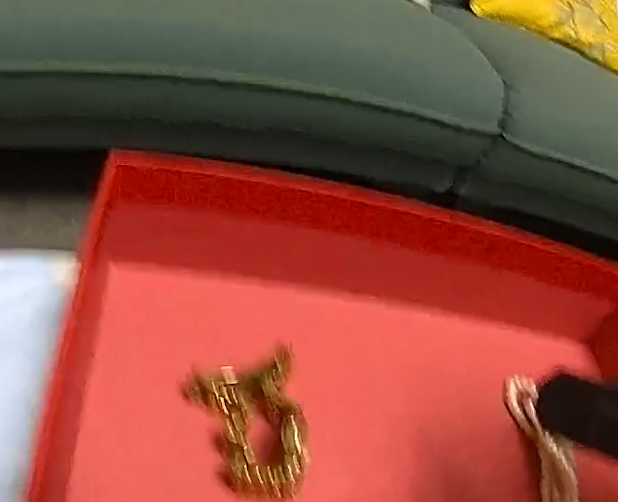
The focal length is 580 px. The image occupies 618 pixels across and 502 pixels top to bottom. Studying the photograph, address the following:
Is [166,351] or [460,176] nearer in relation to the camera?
[166,351]

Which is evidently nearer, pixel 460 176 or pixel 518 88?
pixel 518 88

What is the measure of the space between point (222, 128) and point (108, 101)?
0.483 ft

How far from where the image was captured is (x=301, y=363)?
209mm

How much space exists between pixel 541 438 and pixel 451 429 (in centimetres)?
4.1

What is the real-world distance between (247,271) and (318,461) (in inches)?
3.41

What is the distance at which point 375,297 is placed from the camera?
0.249m

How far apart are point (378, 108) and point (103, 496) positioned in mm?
662

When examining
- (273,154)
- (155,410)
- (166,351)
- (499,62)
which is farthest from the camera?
(499,62)

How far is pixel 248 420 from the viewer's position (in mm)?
179

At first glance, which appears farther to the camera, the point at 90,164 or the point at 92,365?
the point at 90,164

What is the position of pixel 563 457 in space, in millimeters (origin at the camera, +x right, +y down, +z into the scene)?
(103, 73, 201)

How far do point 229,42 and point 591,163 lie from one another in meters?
0.568

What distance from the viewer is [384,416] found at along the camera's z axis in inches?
7.92

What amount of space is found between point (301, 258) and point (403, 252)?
0.137 ft

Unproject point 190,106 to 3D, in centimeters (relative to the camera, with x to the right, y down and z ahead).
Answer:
(-13.5, -18.0, 68.2)

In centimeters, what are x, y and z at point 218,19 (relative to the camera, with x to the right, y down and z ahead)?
(-9.6, -29.0, 66.8)

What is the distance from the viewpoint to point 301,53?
27.21 inches

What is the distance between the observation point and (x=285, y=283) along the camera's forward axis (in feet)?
0.787

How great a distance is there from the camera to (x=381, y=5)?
2.774ft

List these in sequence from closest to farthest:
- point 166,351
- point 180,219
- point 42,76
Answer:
point 166,351
point 180,219
point 42,76

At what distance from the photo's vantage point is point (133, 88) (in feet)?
2.137

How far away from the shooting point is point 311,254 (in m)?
0.233
